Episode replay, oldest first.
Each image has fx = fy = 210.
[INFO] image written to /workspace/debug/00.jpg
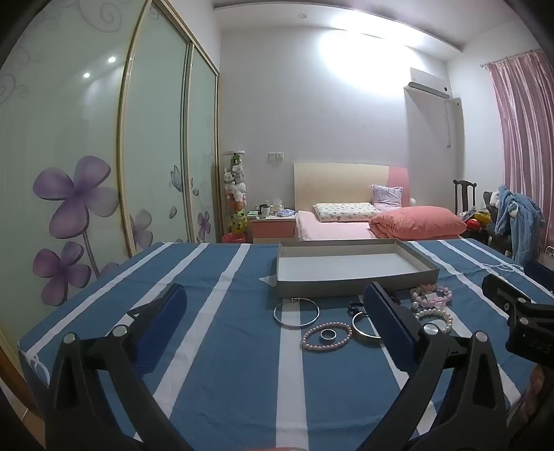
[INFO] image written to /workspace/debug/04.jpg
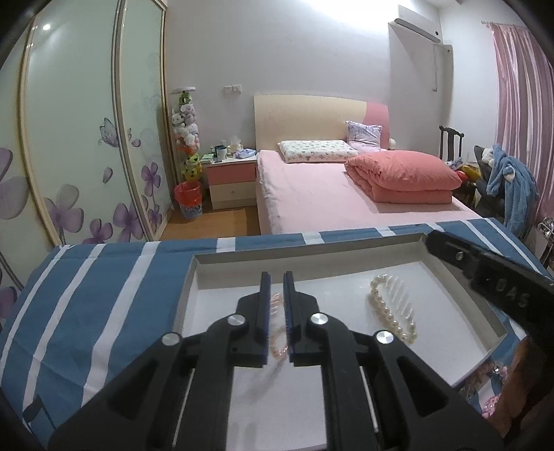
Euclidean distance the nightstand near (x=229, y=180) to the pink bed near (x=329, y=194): 3 feet
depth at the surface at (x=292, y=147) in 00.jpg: 8 feet
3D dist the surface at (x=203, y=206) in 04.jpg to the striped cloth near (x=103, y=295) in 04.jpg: 6 feet
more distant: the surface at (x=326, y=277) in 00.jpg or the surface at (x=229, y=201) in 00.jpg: the surface at (x=229, y=201) in 00.jpg
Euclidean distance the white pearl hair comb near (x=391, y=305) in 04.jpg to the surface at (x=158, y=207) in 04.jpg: 6 feet
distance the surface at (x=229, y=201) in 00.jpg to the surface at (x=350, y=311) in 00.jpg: 7 feet
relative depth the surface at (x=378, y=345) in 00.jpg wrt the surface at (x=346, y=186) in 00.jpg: -7 feet
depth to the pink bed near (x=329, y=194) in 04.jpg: 4 feet
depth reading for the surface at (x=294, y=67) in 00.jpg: 7 feet
